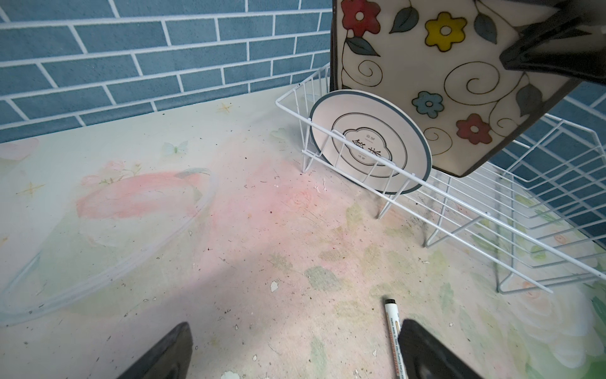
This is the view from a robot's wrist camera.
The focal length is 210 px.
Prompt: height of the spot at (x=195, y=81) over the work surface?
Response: Around 2.6 cm.

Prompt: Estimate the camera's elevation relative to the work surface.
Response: Around 27.9 cm.

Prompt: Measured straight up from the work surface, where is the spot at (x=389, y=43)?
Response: Around 19.7 cm.

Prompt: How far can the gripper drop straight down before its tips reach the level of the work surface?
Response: Around 17.4 cm.

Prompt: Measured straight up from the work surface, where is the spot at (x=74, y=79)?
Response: Around 6.0 cm.

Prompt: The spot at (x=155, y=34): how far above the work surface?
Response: Around 10.9 cm.

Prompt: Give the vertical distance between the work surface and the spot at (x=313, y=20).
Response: Around 11.4 cm.

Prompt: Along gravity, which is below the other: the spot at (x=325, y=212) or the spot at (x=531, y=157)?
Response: The spot at (x=325, y=212).

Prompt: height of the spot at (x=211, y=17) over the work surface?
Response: Around 12.7 cm.

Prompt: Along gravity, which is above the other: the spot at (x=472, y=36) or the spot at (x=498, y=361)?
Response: The spot at (x=472, y=36).

